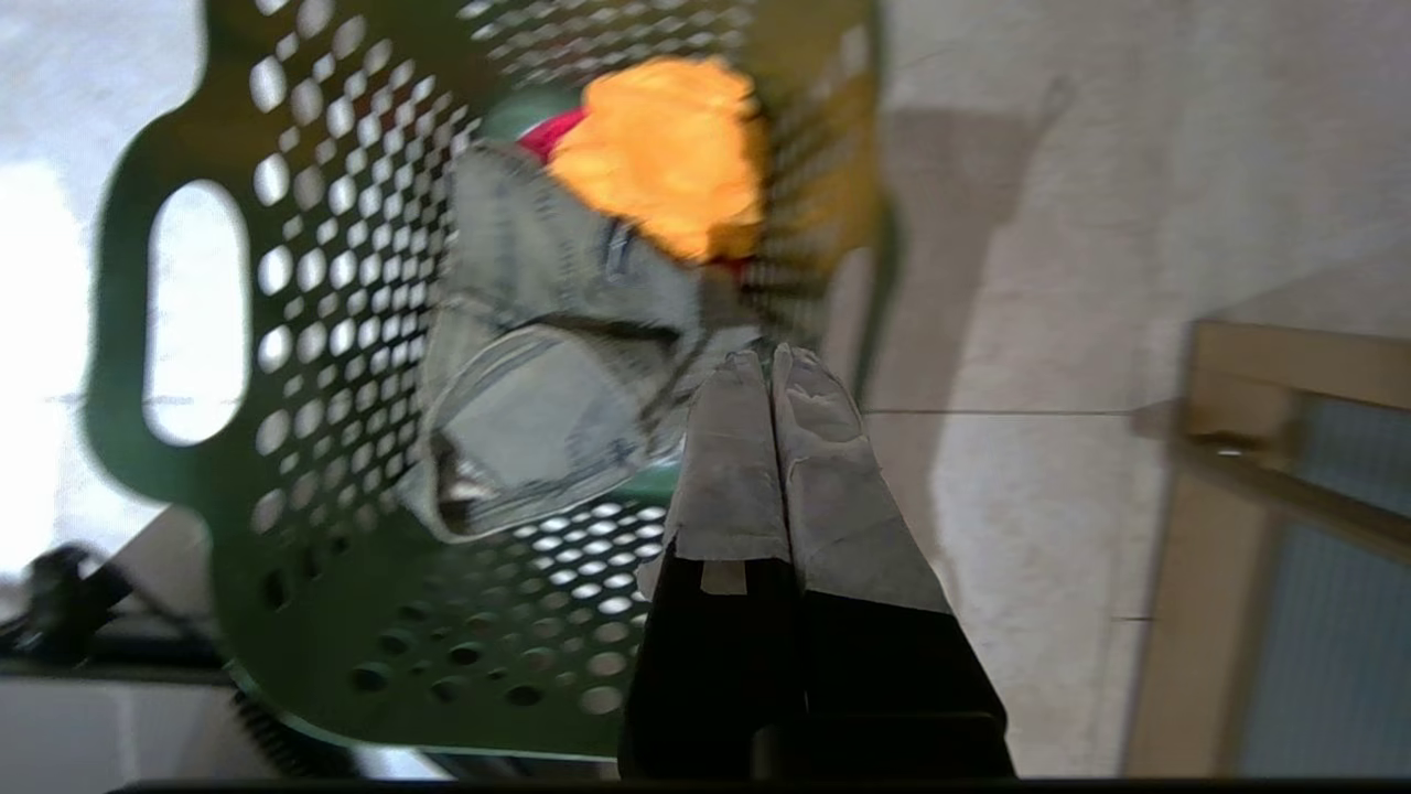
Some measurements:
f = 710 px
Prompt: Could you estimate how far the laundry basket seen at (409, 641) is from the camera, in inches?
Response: 15.1 inches

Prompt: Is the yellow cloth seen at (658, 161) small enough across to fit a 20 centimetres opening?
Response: Yes

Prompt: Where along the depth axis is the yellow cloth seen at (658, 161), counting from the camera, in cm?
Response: 44.3 centimetres

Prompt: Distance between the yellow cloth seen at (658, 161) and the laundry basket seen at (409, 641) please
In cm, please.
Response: 31.5 centimetres

